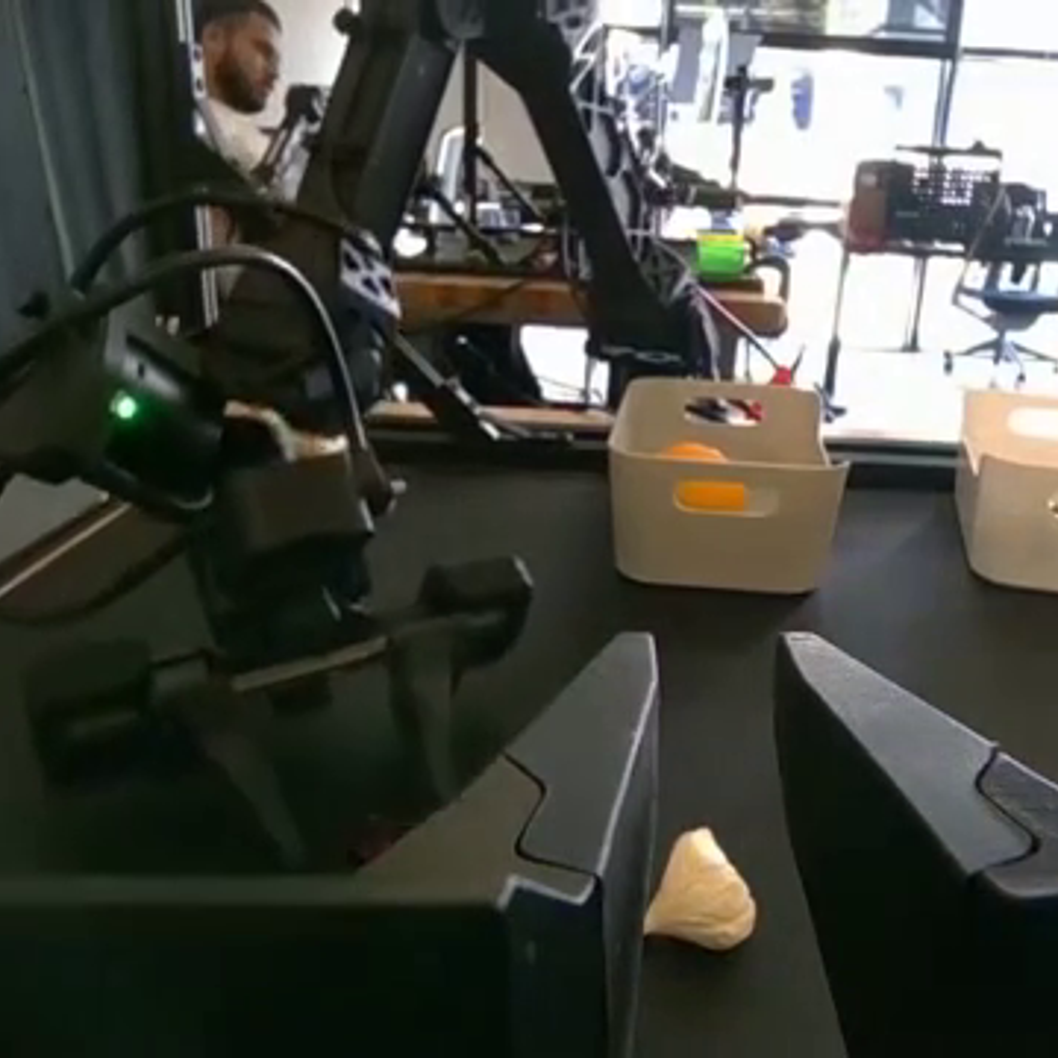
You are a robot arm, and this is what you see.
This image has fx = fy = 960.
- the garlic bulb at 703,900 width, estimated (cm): 2.9
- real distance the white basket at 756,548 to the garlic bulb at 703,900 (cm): 28.4
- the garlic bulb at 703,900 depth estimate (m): 0.300
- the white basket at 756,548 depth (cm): 55.9
